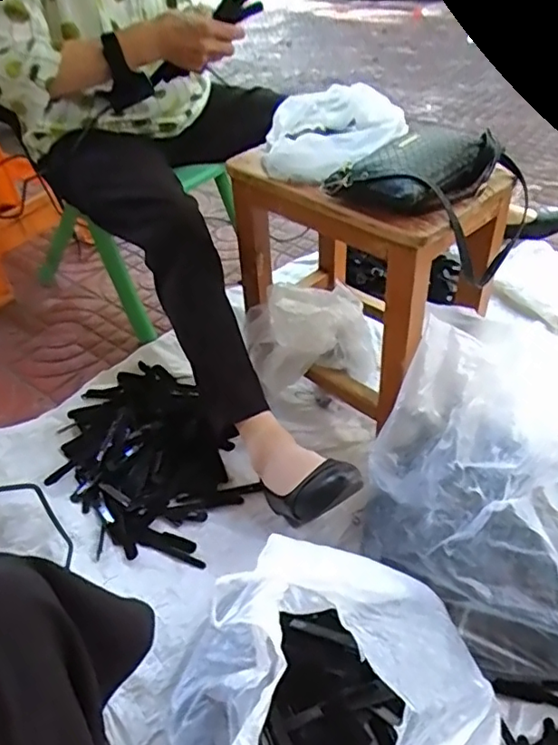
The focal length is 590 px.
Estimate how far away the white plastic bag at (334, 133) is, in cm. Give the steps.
Edges: (262, 167), (385, 95)
Physical span ≈ 18.4 cm
Apparent span = √((385 − 262)² + (167 − 95)²) = 143 px
Distance = focal length × physical span ÷ apparent span = 590 × 18.4 ÷ 143 = 75.9 cm
